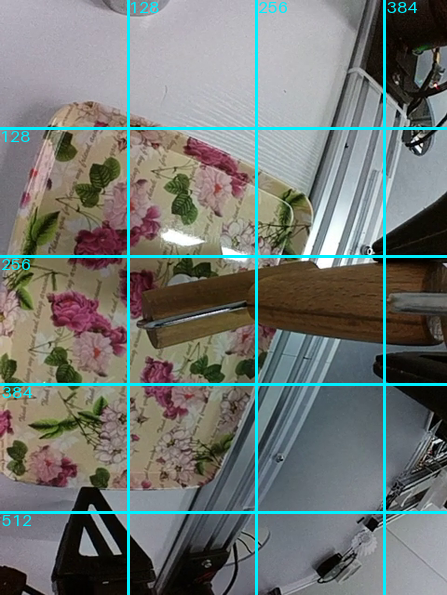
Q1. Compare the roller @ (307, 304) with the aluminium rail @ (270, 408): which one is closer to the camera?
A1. roller

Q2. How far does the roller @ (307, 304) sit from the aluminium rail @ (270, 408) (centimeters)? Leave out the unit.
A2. 22.2

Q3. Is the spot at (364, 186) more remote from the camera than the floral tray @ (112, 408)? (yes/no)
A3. yes

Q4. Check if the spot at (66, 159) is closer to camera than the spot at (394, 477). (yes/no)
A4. yes

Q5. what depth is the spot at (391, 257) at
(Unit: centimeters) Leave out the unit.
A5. 8.1

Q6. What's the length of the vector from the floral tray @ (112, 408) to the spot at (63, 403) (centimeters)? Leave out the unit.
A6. 4.0

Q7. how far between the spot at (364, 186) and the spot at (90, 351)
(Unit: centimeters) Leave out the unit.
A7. 28.4

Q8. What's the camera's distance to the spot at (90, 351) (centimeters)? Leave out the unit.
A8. 21.9

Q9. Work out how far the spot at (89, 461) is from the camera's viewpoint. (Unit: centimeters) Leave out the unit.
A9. 24.3

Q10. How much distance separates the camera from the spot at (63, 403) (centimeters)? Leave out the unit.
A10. 22.0

